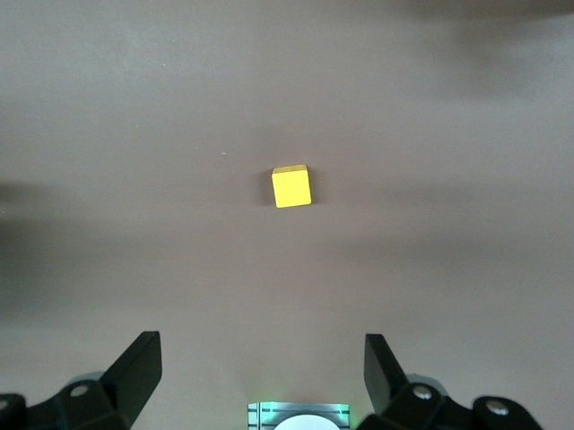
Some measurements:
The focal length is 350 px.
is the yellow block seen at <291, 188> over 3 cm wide Yes
